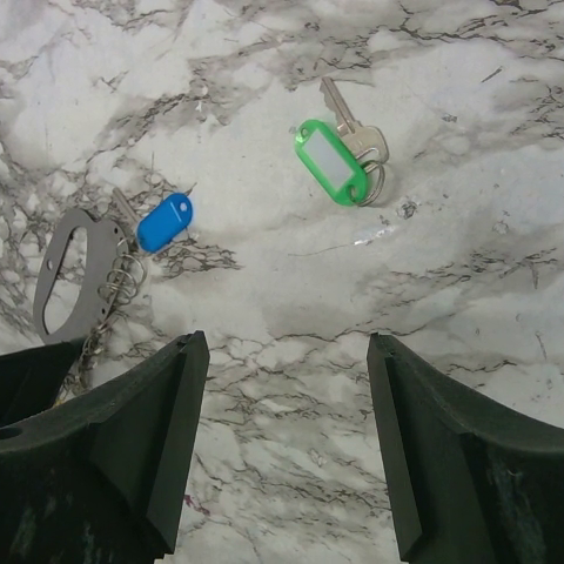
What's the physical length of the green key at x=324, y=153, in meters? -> 0.050 meters
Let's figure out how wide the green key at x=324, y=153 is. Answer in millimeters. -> 22 millimeters
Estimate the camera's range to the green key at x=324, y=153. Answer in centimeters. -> 22.7 centimeters
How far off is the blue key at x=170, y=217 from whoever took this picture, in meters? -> 0.284 meters
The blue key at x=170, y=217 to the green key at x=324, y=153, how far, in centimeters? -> 11.1 centimeters
